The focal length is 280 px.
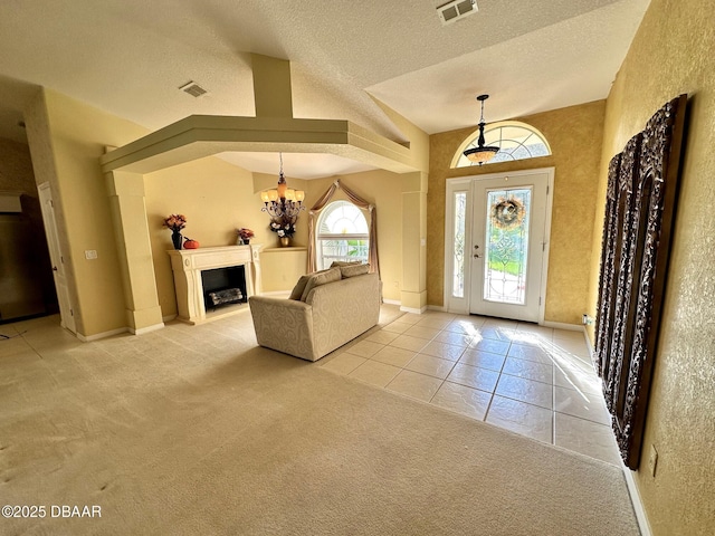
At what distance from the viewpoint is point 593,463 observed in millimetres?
1714

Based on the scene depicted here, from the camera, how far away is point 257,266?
222 inches

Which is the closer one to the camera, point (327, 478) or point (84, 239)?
point (327, 478)

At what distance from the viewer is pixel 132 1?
7.63 ft

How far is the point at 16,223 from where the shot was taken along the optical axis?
15.3ft

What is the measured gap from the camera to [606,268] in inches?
93.6

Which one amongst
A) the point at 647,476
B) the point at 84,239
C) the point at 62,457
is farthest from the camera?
the point at 84,239

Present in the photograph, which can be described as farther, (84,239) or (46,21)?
(84,239)

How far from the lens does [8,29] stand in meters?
2.52

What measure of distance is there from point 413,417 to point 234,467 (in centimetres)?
127

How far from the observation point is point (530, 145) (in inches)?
154

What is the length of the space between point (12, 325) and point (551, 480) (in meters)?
7.18

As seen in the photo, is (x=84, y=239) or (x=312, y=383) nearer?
(x=312, y=383)

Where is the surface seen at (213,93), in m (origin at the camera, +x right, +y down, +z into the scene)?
(-1.78, -2.16, 3.51)

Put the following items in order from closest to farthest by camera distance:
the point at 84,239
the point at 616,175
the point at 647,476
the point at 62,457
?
the point at 647,476 → the point at 62,457 → the point at 616,175 → the point at 84,239

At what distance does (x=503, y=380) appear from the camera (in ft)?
8.70

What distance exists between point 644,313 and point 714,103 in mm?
877

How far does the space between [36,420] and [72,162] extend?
3.11 metres

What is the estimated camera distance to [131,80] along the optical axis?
10.7 ft

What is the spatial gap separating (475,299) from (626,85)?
9.71 ft

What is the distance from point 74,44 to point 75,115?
1216 mm

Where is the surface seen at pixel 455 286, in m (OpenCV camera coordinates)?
(1.61, 0.30, 4.68)

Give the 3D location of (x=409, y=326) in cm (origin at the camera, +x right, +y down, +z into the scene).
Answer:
(76, 86, 414)
